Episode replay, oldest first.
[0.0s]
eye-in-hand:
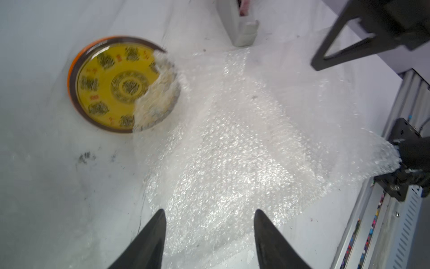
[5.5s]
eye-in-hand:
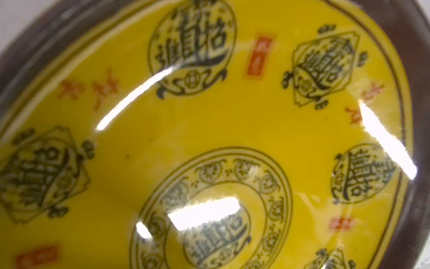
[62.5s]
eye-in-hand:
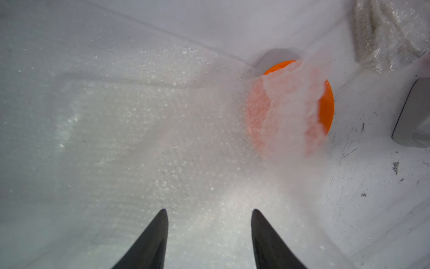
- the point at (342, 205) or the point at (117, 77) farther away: point at (342, 205)
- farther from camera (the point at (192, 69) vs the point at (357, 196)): point at (357, 196)
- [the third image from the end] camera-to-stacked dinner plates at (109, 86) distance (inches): 9.2
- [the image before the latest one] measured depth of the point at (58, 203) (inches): 2.8
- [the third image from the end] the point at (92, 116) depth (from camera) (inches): 8.4
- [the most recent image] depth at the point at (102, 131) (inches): 9.2
